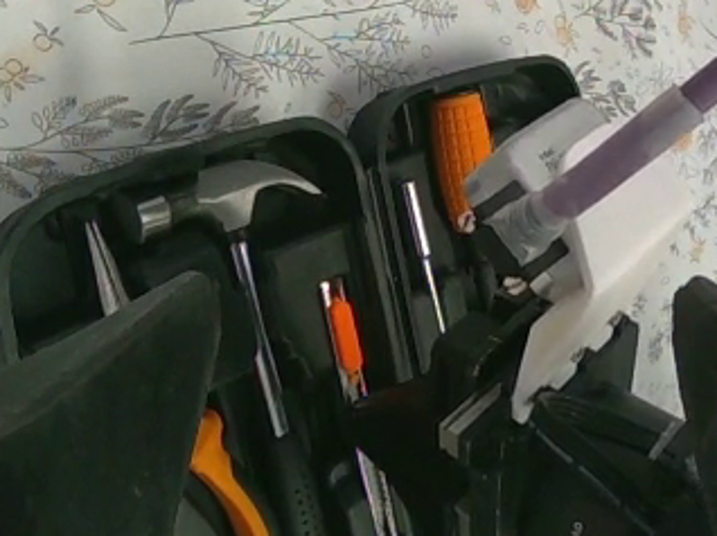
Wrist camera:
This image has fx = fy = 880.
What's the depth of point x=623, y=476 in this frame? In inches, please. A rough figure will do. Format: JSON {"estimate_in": 9}
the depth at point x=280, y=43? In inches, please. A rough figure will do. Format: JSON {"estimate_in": 14}
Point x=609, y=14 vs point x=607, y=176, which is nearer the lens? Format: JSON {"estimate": "point x=607, y=176"}
